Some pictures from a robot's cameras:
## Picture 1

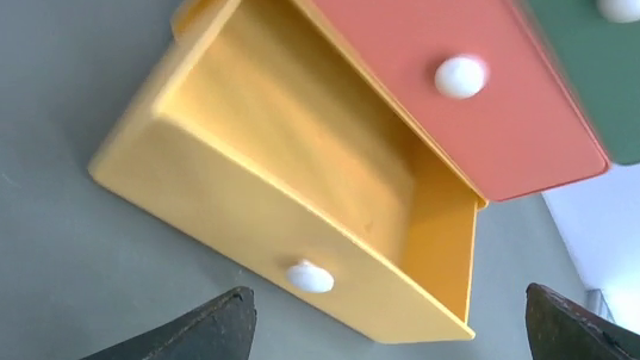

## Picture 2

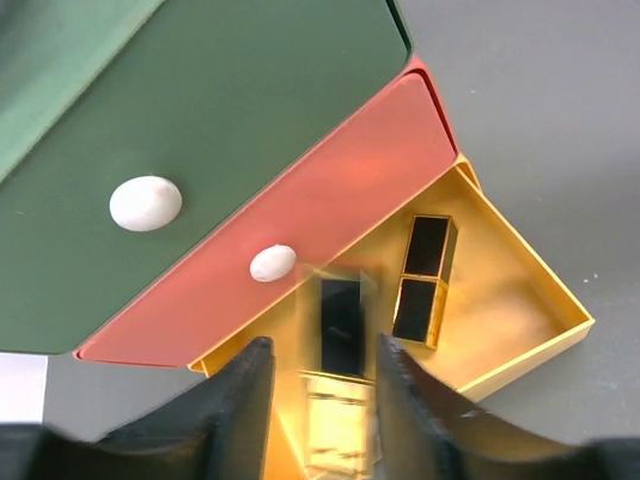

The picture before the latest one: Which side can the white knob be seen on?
right

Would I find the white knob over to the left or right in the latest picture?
left

